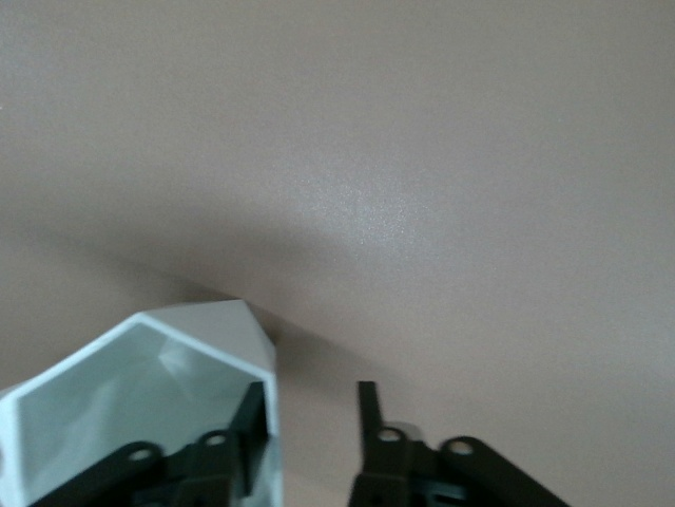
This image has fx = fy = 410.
Measured from the camera, the spot at (566, 79) is 21.2 cm away.
Measured from the camera, the cup located at (138, 390) is 18.5 cm away.
Measured from the camera, the spot at (601, 89) is 21.4 cm away.
Measured from the camera, the spot at (197, 238) is 20.5 cm away.
Measured from the camera, the spot at (265, 411) is 15.1 cm away.
Measured from the camera, the spot at (132, 138) is 19.9 cm away.
The estimated depth of the spot at (554, 443) from the camera is 22.9 cm.
The distance between the lens and the spot at (178, 64) is 19.8 cm.
